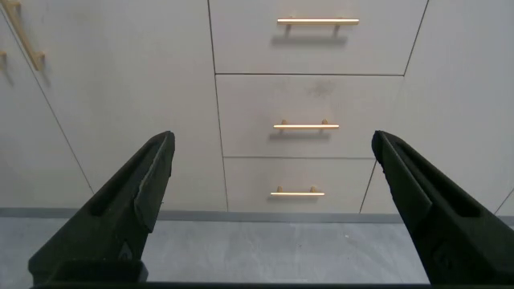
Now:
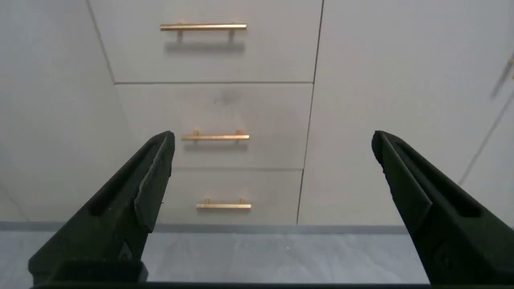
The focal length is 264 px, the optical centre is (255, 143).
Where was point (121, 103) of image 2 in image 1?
[219, 93]
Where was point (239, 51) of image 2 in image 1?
[341, 45]
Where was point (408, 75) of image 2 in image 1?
[494, 67]
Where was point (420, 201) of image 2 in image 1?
on the gripper
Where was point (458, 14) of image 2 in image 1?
out of view
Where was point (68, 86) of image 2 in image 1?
[172, 77]
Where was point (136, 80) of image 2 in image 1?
[238, 72]
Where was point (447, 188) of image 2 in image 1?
on the gripper
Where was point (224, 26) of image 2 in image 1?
[335, 20]
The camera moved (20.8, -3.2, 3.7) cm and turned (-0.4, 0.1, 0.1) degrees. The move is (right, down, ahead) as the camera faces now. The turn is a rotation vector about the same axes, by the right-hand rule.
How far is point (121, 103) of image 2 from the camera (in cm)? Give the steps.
Match in image 1: (219, 93)
Lens distortion: small
With the camera's turn undone = (219, 93) rotated by (0.4, -0.1, -0.1) degrees = (218, 91)
Shift in x = 218 − 121 = 97 px
Pixels from centre = 218 − 255 = -37 px
Depth = (focal length × move right − pixels from centre × move ahead) / shift = (264 × 20.8 − (-37) × 3.7) / 97 = (5491.2 − (-136.9)) / 97 = 5628.1 / 97 = 58.0 cm
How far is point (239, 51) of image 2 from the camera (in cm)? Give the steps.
Match in image 1: (341, 45)
Lens distortion: small
With the camera's turn undone = (341, 45) rotated by (0.4, -0.1, -0.1) degrees = (341, 43)
Shift in x = 341 − 239 = 102 px
Pixels from centre = 341 − 255 = 86 px
Depth = (focal length × move right − pixels from centre × move ahead) / shift = (264 × 20.8 − 86 × 3.7) / 102 = (5491.2 − 318.2) / 102 = 5173 / 102 = 50.7 cm
